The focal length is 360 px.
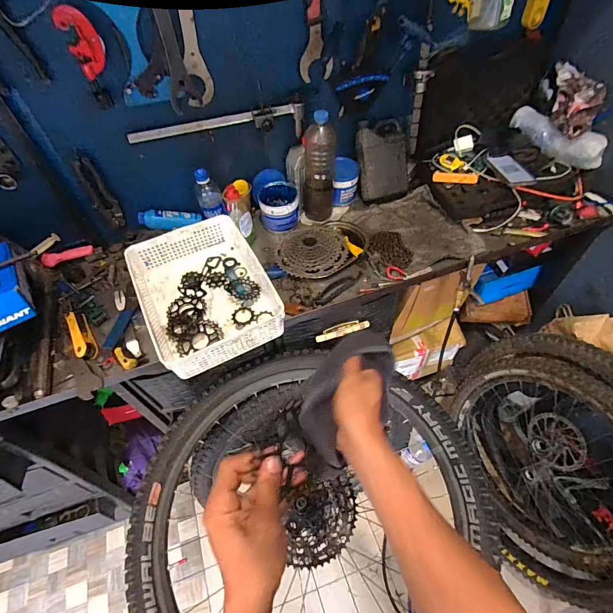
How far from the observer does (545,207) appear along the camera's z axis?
36.64 inches

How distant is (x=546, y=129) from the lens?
94.9 cm

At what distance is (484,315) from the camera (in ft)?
4.09

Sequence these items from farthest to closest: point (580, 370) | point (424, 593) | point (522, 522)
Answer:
point (522, 522)
point (580, 370)
point (424, 593)

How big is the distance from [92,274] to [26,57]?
43.3 cm

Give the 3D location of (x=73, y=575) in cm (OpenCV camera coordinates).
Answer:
(-81.6, 94.4, 120.8)

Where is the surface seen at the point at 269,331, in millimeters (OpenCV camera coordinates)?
(-73, 52, 707)

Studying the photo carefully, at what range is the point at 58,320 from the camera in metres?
0.81

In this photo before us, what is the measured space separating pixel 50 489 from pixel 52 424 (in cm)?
24.0

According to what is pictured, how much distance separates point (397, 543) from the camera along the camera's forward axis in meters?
0.35

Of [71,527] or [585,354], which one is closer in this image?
[585,354]

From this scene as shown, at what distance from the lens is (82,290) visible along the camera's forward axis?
864 mm

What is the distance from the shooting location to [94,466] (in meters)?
1.13

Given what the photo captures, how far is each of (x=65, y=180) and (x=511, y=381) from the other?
4.327 ft

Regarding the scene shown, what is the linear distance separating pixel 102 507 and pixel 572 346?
149.7 centimetres

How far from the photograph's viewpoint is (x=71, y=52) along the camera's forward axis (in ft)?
2.12

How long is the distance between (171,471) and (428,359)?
0.85 m

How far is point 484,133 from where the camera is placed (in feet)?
3.27

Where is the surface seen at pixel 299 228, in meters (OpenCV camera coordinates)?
(-0.018, -0.198, 0.946)

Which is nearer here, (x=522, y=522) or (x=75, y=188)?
(x=75, y=188)

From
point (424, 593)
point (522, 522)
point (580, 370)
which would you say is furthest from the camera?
point (522, 522)

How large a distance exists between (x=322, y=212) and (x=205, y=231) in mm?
312

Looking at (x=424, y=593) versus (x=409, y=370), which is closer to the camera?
(x=424, y=593)
